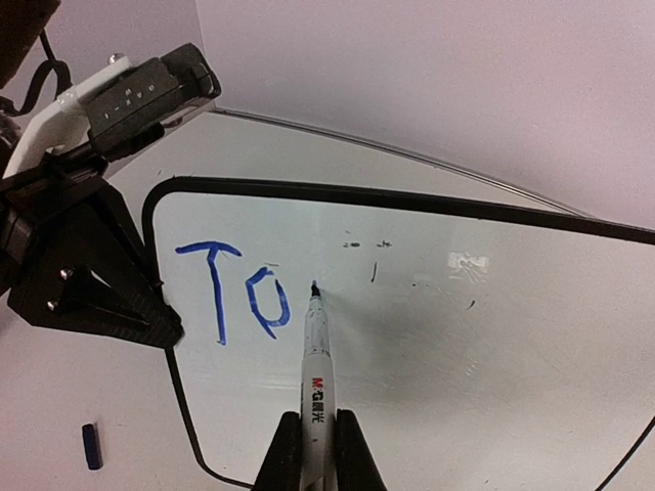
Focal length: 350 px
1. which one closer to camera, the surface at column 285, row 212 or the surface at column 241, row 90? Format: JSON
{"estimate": "surface at column 285, row 212"}
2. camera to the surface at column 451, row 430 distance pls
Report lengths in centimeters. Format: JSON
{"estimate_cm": 15.9}
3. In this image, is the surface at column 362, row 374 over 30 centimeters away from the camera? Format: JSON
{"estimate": false}
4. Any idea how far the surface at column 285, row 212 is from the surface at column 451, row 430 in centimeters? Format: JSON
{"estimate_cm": 13.9}
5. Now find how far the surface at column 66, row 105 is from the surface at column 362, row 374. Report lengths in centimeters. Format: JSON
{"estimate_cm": 16.8}
